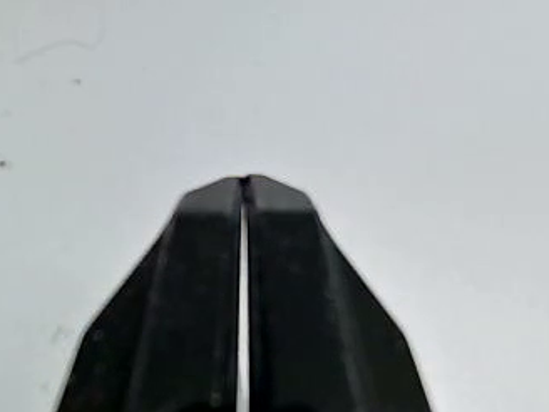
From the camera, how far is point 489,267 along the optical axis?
126 millimetres

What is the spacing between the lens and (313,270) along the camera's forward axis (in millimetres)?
70

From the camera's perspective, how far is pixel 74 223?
11.5 centimetres

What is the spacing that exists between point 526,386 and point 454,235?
0.115 feet

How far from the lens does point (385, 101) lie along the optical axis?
0.15 metres

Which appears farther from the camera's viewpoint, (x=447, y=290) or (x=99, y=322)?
(x=447, y=290)

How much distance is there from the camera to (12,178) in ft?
0.39

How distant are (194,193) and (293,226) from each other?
0.02 m

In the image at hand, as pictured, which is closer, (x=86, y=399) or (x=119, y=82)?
(x=86, y=399)

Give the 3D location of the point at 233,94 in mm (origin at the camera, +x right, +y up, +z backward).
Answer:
(-12, 32, -142)

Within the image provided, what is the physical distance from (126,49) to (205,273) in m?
0.10

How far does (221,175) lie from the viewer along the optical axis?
127 mm

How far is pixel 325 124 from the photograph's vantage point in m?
0.14

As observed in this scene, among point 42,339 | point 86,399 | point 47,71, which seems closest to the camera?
point 86,399

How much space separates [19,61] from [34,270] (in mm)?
66

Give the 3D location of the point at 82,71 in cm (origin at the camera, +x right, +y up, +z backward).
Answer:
(-5.5, 3.8, -13.9)

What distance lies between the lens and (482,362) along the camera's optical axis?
0.373 feet

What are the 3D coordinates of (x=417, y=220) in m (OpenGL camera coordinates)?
(0.035, -0.003, -0.130)

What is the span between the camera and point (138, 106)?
0.443ft

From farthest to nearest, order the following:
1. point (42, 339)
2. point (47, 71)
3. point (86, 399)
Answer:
1. point (47, 71)
2. point (42, 339)
3. point (86, 399)

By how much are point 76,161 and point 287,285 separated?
7.9 centimetres

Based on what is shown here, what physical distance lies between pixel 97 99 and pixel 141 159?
0.95 inches

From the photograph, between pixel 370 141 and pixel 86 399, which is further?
pixel 370 141
